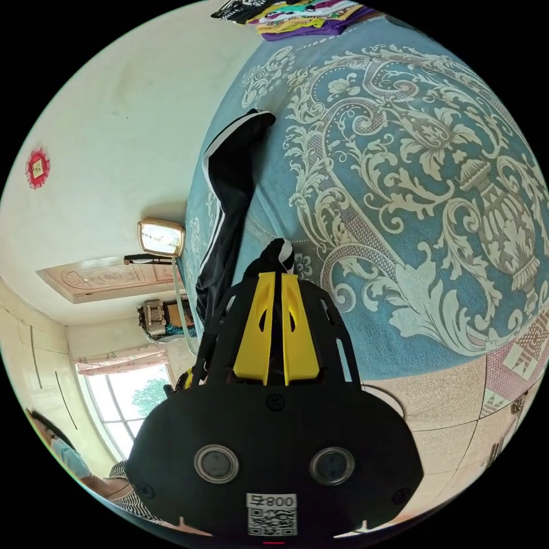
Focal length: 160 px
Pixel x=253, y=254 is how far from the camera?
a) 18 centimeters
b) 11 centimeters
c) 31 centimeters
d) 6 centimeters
c
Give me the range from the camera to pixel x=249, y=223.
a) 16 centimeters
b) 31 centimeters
b
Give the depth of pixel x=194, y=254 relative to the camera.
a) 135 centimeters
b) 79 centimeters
b
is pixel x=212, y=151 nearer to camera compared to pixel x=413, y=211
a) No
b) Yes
a
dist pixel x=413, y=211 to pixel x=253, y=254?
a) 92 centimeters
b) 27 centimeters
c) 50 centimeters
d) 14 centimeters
b
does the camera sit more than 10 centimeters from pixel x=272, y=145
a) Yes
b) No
a
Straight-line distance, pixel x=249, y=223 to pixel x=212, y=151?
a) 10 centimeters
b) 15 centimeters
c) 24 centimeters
b
